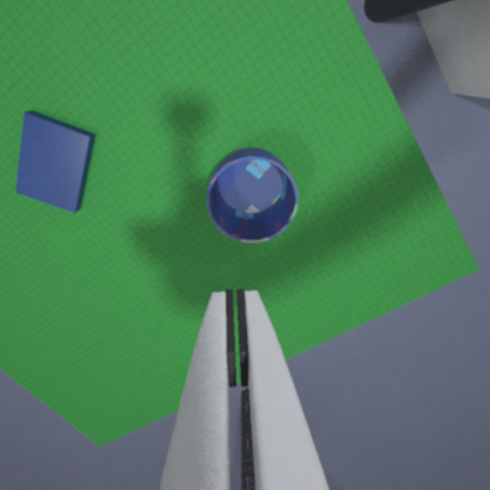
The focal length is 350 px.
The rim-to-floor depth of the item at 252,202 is 6.9 centimeters.
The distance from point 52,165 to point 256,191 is 25.3 centimeters.
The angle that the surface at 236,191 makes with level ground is 0°.
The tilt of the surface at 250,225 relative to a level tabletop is 86°.
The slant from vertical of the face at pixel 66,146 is 90°.
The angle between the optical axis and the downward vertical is 28°.
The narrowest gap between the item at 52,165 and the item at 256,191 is 15.0 centimeters.
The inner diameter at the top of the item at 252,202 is 9.2 centimeters.
